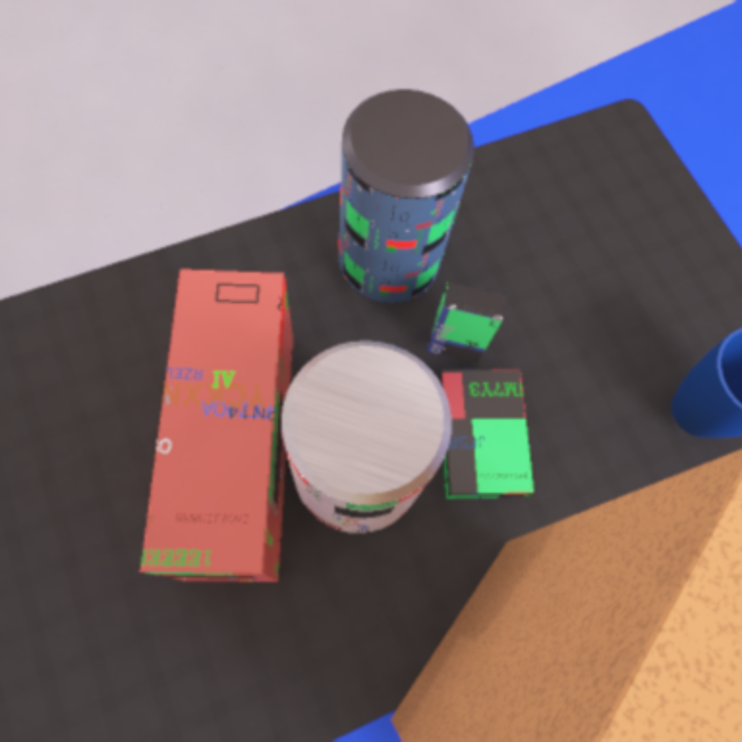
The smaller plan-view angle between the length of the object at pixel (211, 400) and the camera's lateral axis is 89 deg.
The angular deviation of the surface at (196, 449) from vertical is 90 deg.
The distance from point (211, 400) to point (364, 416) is 0.076 m.
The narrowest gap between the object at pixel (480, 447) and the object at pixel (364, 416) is 0.014 m.
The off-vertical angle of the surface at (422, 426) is 90 deg.
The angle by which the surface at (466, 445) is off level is 0 deg.
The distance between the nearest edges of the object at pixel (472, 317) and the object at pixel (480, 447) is 0.008 m.
